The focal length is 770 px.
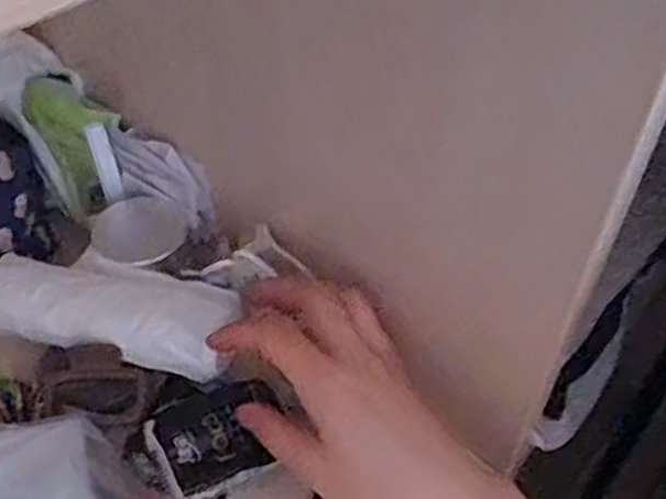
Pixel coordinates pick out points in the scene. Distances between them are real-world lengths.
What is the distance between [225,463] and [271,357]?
65 mm

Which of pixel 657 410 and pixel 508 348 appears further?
pixel 657 410

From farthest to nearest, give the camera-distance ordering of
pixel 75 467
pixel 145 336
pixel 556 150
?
1. pixel 145 336
2. pixel 75 467
3. pixel 556 150

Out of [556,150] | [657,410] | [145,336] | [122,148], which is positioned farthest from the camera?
[657,410]

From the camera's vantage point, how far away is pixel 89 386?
1.308 ft

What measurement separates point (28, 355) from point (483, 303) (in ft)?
0.80

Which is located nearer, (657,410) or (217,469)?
(217,469)

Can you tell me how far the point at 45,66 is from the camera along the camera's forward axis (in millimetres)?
496

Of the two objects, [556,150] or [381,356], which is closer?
[556,150]

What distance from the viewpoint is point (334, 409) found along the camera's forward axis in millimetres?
331

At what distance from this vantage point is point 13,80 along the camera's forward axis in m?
0.44

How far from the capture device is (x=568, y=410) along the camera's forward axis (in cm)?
41.0

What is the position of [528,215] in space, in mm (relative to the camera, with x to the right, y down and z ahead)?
(85, -15, 333)

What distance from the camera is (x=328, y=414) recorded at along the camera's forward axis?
0.33 meters

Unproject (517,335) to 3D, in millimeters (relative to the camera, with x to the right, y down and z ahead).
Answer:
(88, 41, 366)

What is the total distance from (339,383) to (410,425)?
3.6 centimetres

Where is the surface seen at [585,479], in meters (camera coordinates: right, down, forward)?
(0.233, 0.213, 0.707)

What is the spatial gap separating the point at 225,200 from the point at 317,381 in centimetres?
15.5

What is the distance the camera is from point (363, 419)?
0.33 m

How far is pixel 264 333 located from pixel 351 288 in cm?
5.2

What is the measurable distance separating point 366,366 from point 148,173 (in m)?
0.20

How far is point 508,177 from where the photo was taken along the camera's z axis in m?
0.33

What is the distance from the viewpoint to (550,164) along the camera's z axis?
1.019 ft
